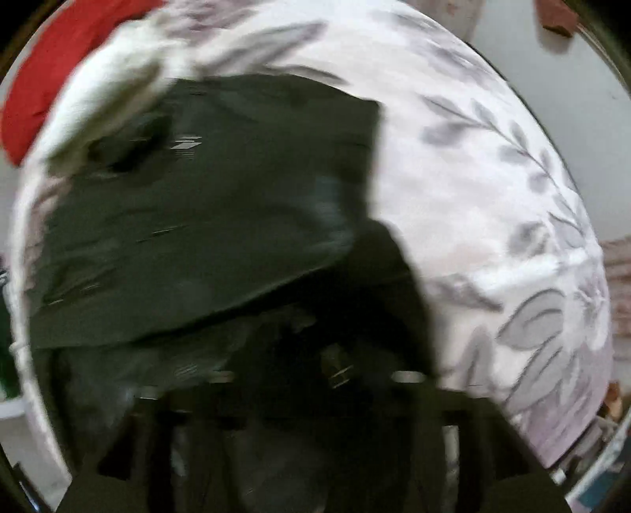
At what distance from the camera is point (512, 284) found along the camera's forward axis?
0.150 metres

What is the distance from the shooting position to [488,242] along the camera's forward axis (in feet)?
0.512

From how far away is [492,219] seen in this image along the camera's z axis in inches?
6.20

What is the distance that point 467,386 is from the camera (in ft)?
0.471

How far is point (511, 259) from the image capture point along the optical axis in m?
0.152

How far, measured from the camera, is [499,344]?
147 mm

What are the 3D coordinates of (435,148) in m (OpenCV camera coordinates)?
(0.098, -0.100, 0.168)

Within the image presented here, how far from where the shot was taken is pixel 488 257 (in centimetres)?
15.5

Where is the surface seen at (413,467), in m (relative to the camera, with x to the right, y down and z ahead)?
(0.024, 0.049, 0.042)

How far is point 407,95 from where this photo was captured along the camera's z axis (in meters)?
0.176

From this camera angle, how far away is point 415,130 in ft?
0.560
